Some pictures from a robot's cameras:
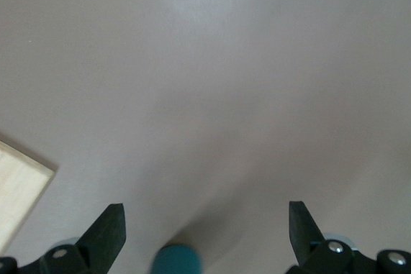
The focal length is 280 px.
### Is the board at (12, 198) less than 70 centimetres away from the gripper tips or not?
Yes.

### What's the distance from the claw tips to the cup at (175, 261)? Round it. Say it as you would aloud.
Twenty-seven centimetres.

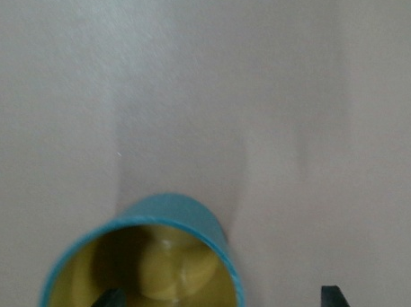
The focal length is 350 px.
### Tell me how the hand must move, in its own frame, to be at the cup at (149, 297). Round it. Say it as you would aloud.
Five centimetres to the left, three centimetres down and six centimetres forward.

